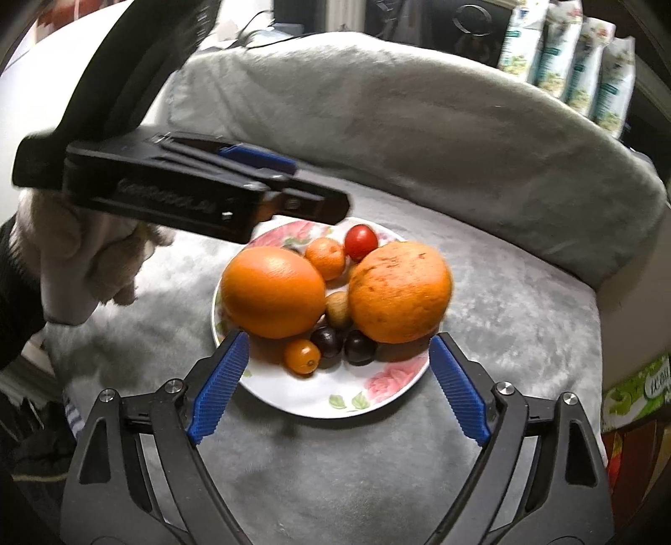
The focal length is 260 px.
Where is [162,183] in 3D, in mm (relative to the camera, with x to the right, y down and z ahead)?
(-52, -24, 62)

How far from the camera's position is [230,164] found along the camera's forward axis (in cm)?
8.5

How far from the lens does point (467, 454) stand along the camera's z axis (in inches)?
5.09

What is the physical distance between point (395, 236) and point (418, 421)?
0.520 feet

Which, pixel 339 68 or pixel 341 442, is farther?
pixel 339 68

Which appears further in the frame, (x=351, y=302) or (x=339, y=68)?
(x=339, y=68)

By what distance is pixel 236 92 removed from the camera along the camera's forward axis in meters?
0.323

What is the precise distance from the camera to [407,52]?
0.657 feet

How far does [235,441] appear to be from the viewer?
0.137m

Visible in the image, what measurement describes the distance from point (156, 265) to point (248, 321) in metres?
0.170

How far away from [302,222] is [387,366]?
0.151 metres

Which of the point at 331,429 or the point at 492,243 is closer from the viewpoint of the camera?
the point at 331,429

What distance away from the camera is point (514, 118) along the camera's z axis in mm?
185

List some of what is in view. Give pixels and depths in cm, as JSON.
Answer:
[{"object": "small orange kumquat", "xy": [302, 356], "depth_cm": 16.4}, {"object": "white floral plate", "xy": [378, 398], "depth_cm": 14.3}]

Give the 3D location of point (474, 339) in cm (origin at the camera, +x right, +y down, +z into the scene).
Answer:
(12.0, 6.6, 19.6)

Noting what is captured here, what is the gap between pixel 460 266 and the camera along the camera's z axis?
251 mm

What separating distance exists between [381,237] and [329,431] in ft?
0.561

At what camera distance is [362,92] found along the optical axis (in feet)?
0.796
